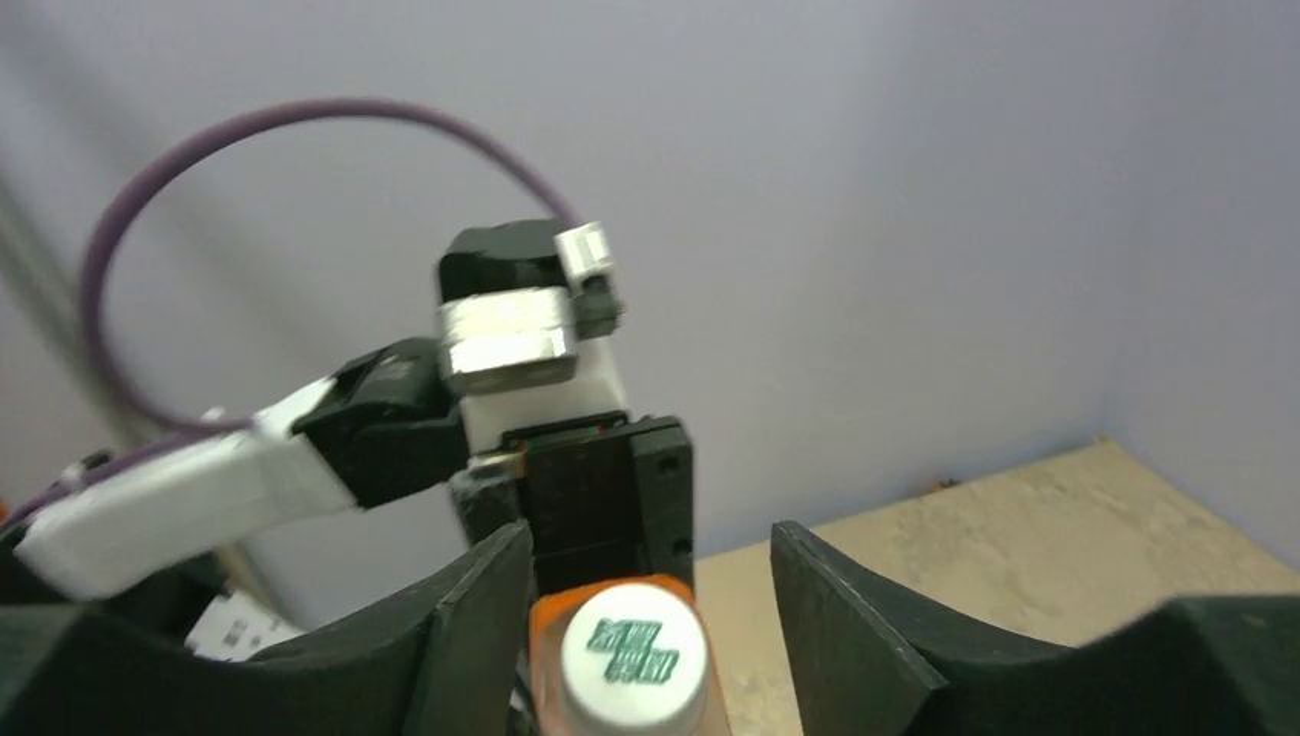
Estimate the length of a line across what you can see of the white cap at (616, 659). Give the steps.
Actual size ≈ 2.9 cm
Opposite edges: (561, 659), (707, 659)
Size in pixels = 707 - 561 = 146 px
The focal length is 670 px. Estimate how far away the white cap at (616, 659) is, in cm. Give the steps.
Distance = focal length · actual size / size in pixels = 670 · 2.9 / 146 = 13.3 cm
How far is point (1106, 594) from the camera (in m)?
0.655
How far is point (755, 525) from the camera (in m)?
0.830
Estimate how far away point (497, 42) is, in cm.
56.0
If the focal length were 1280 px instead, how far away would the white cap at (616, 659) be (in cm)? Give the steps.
Distance = focal length · actual size / size in pixels = 1280 · 2.9 / 146 = 25.4 cm
